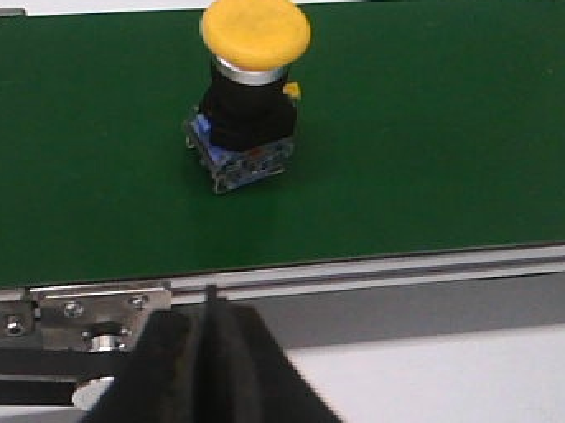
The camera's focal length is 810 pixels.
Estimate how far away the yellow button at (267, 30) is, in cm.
27.5
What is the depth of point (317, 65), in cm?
37.5
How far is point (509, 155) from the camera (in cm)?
34.7
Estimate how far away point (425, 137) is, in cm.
35.1
